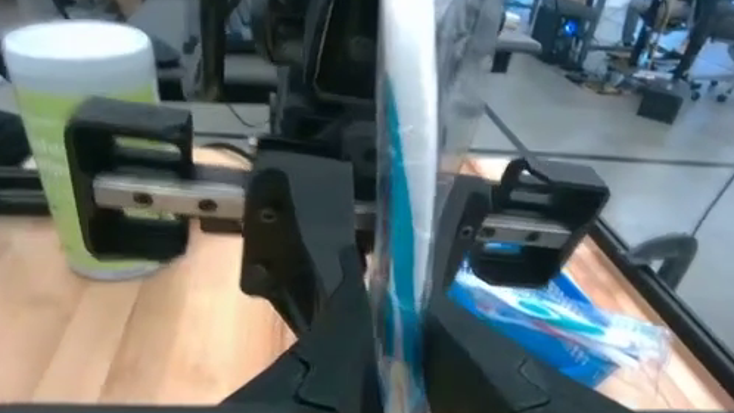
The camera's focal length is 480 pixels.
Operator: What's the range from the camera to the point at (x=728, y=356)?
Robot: 43.2 cm
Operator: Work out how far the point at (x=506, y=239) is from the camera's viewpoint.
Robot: 19.0 cm
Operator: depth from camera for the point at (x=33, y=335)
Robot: 37.9 cm
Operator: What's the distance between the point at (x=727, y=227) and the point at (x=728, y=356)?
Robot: 250.0 cm
